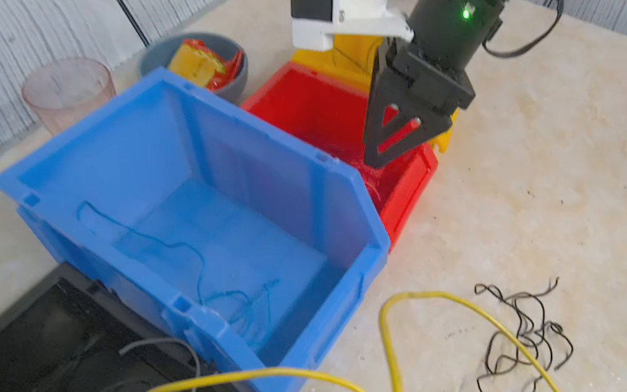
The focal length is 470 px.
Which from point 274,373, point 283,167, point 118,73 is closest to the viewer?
point 274,373

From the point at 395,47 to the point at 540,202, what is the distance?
10.03 inches

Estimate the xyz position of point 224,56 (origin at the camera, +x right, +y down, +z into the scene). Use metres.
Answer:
(-0.098, -0.151, 0.566)

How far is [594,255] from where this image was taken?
0.420m

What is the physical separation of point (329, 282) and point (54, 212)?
0.681 feet

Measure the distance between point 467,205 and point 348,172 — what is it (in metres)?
0.174

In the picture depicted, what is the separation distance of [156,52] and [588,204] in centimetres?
49.7

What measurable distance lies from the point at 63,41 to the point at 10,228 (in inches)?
8.14

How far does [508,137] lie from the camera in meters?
0.515

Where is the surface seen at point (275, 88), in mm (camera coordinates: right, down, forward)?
(-33, -97, 467)

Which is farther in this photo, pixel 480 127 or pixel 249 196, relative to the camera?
pixel 480 127

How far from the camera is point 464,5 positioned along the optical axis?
0.964ft

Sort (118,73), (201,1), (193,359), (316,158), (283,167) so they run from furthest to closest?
(201,1)
(118,73)
(283,167)
(316,158)
(193,359)

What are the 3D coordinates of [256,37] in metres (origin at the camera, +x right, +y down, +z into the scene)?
(-0.068, -0.192, 0.628)

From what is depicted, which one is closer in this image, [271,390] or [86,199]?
[271,390]

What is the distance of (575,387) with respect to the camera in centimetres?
34.7

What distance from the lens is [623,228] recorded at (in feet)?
1.432

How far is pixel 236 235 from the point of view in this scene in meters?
0.442

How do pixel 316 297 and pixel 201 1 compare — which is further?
pixel 201 1

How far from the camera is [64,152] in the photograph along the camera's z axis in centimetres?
36.3

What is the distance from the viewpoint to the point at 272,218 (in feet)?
1.462

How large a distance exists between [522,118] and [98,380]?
49.1 cm

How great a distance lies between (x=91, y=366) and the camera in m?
0.373
